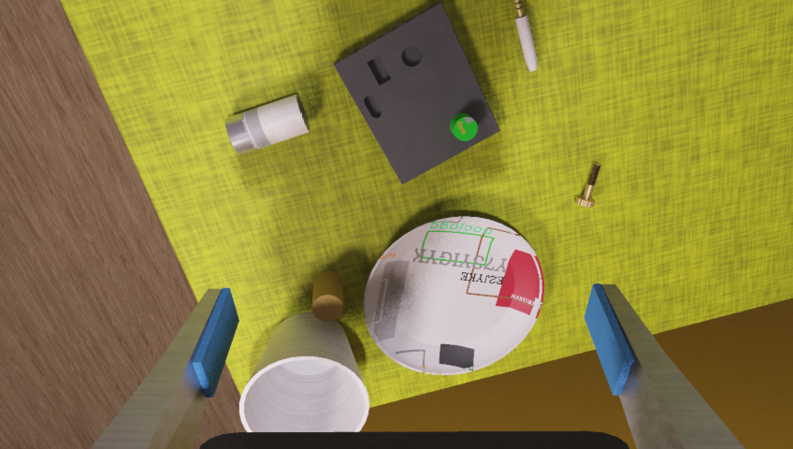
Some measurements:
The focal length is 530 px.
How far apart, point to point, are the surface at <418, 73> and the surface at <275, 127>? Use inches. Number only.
4.0

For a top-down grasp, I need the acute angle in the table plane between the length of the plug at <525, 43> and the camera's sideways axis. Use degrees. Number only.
70

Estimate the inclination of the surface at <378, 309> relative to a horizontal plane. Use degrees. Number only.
33

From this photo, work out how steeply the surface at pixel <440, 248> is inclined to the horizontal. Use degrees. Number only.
0

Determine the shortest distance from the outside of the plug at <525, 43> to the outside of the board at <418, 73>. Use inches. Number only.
1.4

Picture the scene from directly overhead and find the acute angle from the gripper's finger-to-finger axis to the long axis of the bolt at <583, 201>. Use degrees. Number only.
79

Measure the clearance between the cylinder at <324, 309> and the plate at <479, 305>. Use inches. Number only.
0.7

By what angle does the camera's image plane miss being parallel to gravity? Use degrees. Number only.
66

